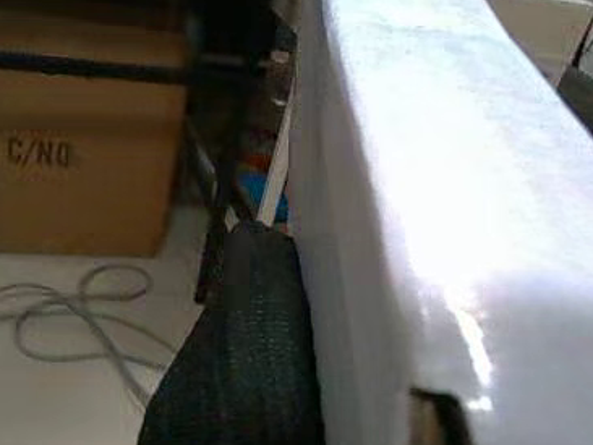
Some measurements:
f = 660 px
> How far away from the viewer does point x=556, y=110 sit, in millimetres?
66
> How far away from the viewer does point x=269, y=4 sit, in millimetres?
1027
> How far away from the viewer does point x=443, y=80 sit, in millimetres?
66
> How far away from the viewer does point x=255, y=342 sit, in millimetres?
64
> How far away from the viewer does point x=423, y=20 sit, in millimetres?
75
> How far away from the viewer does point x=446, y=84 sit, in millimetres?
65
